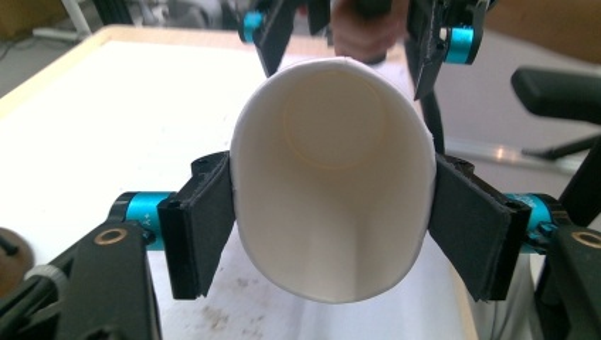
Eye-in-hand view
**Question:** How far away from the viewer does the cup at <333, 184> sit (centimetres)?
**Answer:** 13.6 centimetres

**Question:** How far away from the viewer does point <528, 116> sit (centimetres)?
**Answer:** 140.3 centimetres

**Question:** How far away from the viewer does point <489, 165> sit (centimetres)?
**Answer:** 118.6 centimetres

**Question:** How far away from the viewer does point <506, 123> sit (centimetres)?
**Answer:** 136.3 centimetres

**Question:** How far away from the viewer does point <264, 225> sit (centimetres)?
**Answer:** 10.8 centimetres

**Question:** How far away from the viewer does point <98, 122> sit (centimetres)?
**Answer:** 37.2 centimetres

